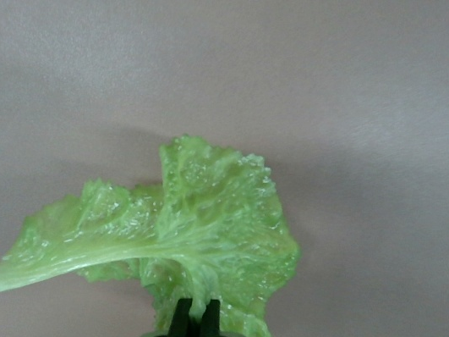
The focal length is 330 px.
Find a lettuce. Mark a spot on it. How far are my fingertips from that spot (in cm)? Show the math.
Where the fingertips would meet: pixel (197, 331), depth ~ 16.4 cm
Lettuce: pixel (173, 237), depth ~ 13.7 cm
Forward = object depth - fingertip depth = 13.7 - 16.4 = -2.7 cm
Right of the fingertips ~ -0.8 cm
Down from the fingertips ~ -4.9 cm
Distance = sqrt(forward**2 + right**2 + down**2) = sqrt((-2.7)**2 + (-0.8)**2 + (-4.9)**2) = 5.7 cm
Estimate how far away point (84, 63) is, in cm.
19.0
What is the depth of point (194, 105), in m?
0.198
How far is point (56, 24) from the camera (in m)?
0.184
